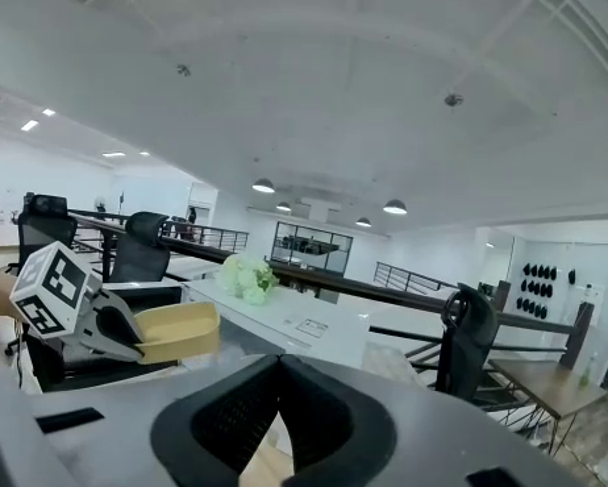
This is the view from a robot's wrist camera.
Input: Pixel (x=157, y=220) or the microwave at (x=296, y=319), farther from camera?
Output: pixel (x=157, y=220)
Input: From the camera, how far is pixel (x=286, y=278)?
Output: 42.5 in
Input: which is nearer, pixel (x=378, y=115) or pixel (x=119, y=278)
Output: pixel (x=119, y=278)
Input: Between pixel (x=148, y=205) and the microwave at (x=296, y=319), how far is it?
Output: 317.0 in
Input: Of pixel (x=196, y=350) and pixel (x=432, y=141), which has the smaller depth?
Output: pixel (x=196, y=350)
